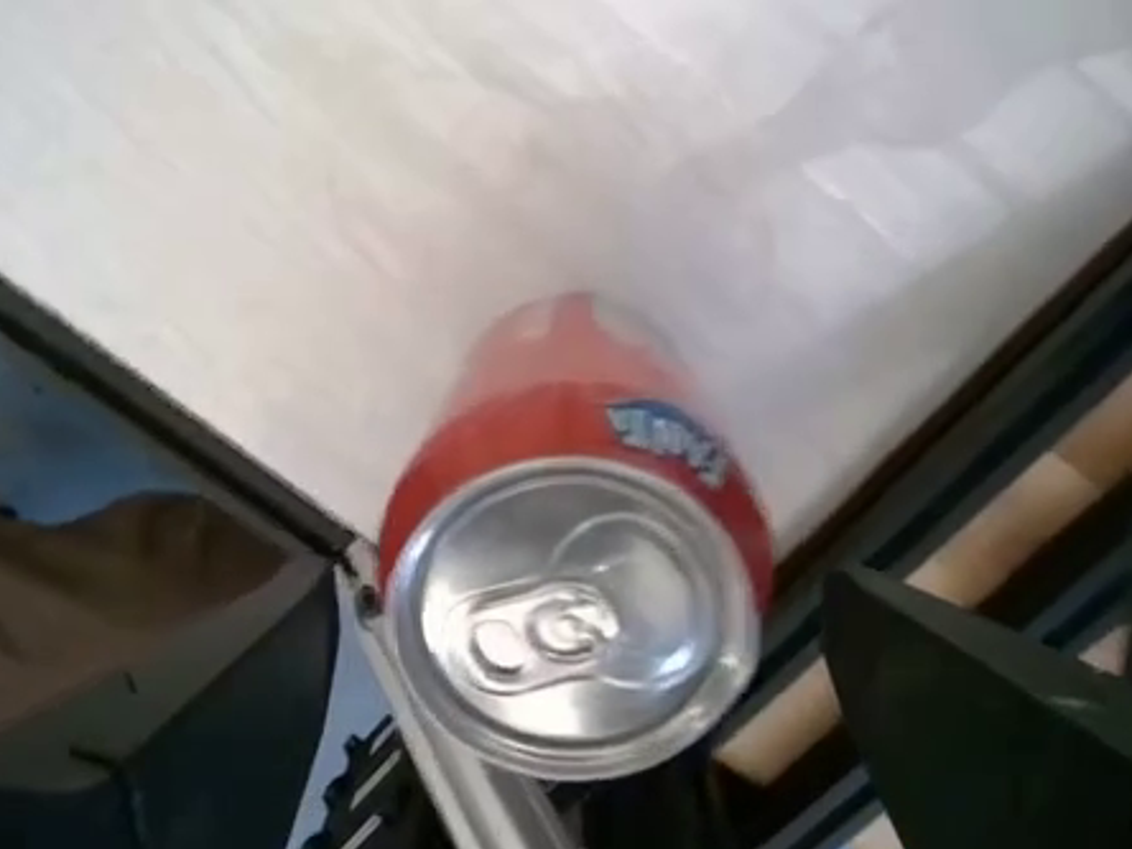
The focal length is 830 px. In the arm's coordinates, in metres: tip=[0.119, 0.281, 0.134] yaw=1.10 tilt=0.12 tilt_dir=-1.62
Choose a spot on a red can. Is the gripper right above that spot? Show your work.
Red can: at (569, 574)
Going straight down, the gripper lands at: (608, 539)
Offset right in the image ≈ -0.005 m
Offset up in the image ≈ -0.006 m
Image right, in the arm's axes = (cos(yaw), sin(yaw)) = (cos(1.10), sin(1.10)) = (0.454, 0.891)
Image up, in the arm's axes = (-sin(yaw), cos(yaw)) = (-0.891, 0.454)
Move = offset right · image right + offset up · image up = -0.005 · (0.454, 0.891) + (-0.006) · (-0.891, 0.454) = (0.003, -0.007) m
Target = tip + move = (0.119, 0.281) + (0.003, -0.007) = (0.122, 0.274) m
Length of the move = √(0.003² + (-0.007)²) = 0.008 m
Lined up (within 0.02 m)? 0.008 < 0.02, so yes
